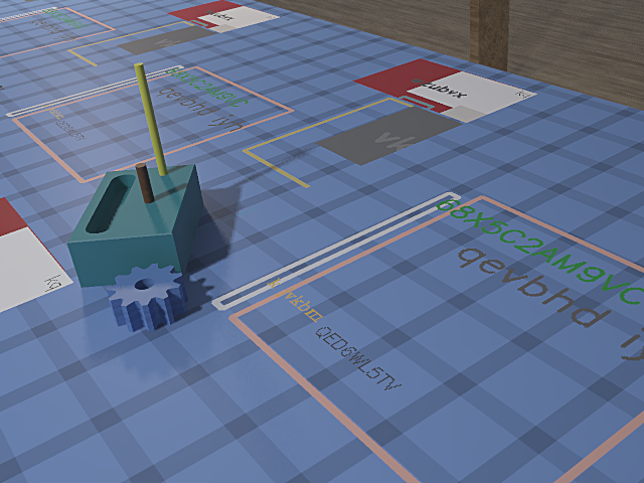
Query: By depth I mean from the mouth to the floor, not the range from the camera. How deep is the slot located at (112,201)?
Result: 0.3 inches.
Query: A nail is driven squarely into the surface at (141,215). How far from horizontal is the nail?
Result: 90 degrees.
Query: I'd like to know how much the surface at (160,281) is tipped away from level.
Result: 1 degree.
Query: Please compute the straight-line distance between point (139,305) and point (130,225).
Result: 1.8 inches.
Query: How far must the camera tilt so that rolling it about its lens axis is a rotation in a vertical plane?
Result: 31 degrees.
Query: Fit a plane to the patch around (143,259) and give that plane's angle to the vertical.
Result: 0 degrees.
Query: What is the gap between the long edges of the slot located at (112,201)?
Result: 0.5 inches.
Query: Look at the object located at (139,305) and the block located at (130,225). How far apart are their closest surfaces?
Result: 0.2 inches.
